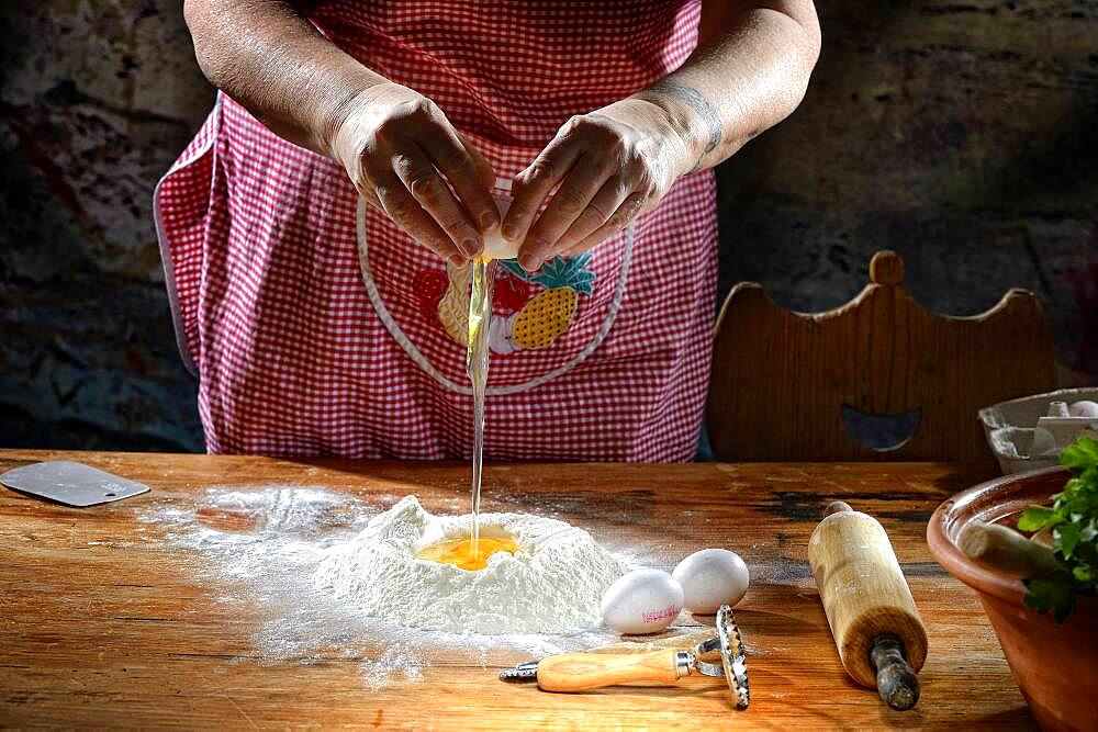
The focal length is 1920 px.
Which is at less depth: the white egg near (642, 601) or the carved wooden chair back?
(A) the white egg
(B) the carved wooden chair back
A
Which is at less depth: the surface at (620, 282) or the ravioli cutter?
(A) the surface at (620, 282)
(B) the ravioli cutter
B
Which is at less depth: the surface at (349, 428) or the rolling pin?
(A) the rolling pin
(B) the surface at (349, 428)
A
